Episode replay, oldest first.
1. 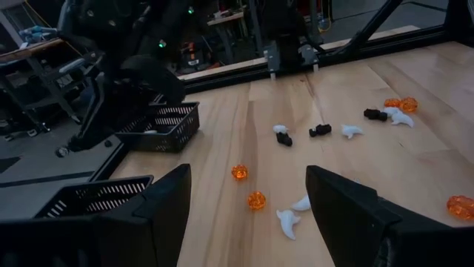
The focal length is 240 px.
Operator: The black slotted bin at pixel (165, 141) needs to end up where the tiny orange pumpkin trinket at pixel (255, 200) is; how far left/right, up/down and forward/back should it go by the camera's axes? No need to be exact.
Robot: Right 15 cm, then down 7 cm, then back 12 cm.
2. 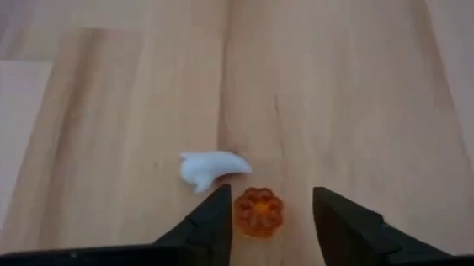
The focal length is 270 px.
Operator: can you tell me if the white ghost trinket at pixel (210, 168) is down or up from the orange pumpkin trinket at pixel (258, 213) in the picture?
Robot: Up.
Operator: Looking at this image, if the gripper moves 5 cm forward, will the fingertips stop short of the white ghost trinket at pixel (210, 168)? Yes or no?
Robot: No.
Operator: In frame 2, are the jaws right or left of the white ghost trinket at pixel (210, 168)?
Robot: Right.
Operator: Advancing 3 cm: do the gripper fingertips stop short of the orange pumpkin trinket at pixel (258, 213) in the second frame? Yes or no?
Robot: No.
